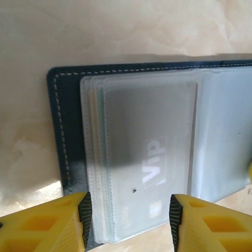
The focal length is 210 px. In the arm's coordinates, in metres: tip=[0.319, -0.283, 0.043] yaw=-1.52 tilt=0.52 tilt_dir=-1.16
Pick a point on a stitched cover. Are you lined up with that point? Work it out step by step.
Stitched cover: at (62, 132)
Going straight down, the gripper lands at: (114, 183)
Gap right in the image: about -0.023 m
Gap up in the image: about 0.030 m
Image right, in the arm's axes = (cos(yaw), sin(yaw)) = (cos(-1.52), sin(-1.52)) = (0.051, -0.999)
Image up, in the arm's axes = (-sin(yaw), cos(yaw)) = (0.999, 0.051)
Move = gap right * image right + gap up * image up = -0.023 * (0.051, -0.999) + 0.030 * (0.999, 0.051) = (0.029, 0.025) m
Goal = tip + move = (0.319, -0.283) + (0.029, 0.025) = (0.348, -0.258) m
Distance to move = sqrt(0.029^2 + 0.025^2) = 0.038 m
Lined up (within 0.02 m)? 0.038 >= 0.02, so no
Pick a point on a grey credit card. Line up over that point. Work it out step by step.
Grey credit card: at (149, 136)
Going straight down, the gripper lands at: (114, 183)
Gap right in the image: about 0.019 m
Gap up in the image: about 0.024 m
Image right, in the arm's axes = (cos(yaw), sin(yaw)) = (cos(-1.52), sin(-1.52)) = (0.051, -0.999)
Image up, in the arm's axes = (-sin(yaw), cos(yaw)) = (0.999, 0.051)
Move = gap right * image right + gap up * image up = 0.019 * (0.051, -0.999) + 0.024 * (0.999, 0.051) = (0.025, -0.018) m
Goal = tip + move = (0.319, -0.283) + (0.025, -0.018) = (0.344, -0.301) m
Distance to move = sqrt(0.025^2 + (-0.018)^2) = 0.031 m
Already lined up (within 0.02 m)? 0.031 >= 0.02, so no
